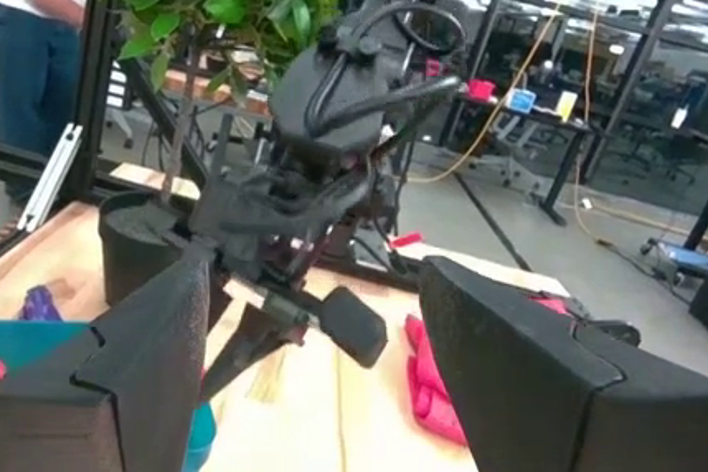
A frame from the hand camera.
Question: how far do I still have to push forward to be even with the black pot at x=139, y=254
A rough figure will do. Write numbers in words.
Answer: Three hundred thirty-eight millimetres

Question: What's the lateral misalignment of the black pot relative to the jaws? A rough figure will do. Write numbers in words.
Answer: Left one hundred thirty-four millimetres

